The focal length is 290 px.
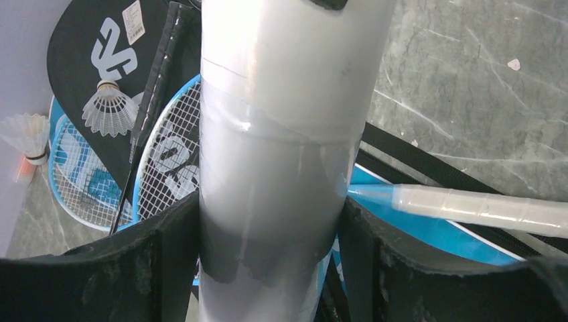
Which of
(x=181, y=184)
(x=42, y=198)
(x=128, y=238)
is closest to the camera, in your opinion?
(x=128, y=238)

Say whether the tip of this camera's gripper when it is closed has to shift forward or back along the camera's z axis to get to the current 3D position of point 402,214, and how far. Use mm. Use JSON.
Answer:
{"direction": "forward", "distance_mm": 106}

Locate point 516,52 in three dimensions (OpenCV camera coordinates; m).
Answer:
(0.206, -0.097, 0.253)

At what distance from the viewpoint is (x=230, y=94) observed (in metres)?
0.088

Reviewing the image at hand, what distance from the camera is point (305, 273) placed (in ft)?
0.386

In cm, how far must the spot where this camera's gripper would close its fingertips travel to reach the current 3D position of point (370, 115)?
18.4

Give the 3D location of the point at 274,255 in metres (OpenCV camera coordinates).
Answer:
(-0.003, 0.035, 0.109)

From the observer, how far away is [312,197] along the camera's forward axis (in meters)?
0.102

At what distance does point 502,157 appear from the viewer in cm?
24.6

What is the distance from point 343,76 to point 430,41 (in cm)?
25.0

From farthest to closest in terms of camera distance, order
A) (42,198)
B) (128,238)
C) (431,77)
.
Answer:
(42,198)
(431,77)
(128,238)

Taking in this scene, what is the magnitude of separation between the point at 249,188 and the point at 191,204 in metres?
0.036

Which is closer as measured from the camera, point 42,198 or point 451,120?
point 451,120

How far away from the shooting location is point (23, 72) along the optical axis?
0.450m

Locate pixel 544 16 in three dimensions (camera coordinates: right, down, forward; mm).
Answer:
(227, -127, 249)

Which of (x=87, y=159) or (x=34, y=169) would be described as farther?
(x=34, y=169)

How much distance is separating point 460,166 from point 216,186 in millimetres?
238

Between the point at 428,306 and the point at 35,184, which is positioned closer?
the point at 428,306

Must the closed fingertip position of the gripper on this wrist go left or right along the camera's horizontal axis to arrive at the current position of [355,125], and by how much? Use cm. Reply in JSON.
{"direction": "right", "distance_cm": 3.1}

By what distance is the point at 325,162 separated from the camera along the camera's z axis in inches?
3.84

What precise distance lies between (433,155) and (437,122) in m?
0.031

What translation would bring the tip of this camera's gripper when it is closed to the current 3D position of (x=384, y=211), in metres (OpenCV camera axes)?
(0.098, 0.027, 0.112)

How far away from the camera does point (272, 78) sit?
83mm

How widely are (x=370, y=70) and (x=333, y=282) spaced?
199 millimetres

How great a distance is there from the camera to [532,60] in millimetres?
247

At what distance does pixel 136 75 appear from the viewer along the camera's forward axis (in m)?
0.393
